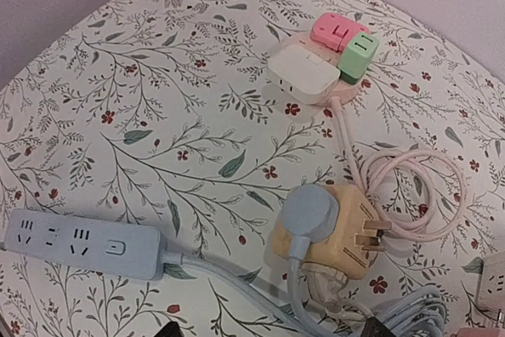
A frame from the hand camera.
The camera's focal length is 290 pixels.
Tell the distance of the fingers tips to the round grey-blue plug at pixel [307, 215]. 9.4 centimeters
distance from camera to the yellow cube socket at pixel [345, 241]? 17.9 centimeters
left shift needed to align gripper with the yellow cube socket at pixel [345, 241]? no
